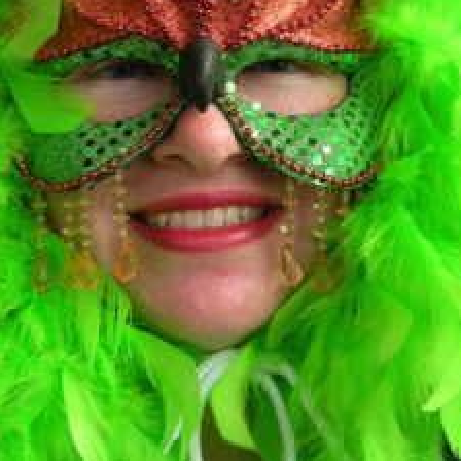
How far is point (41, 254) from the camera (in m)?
0.55
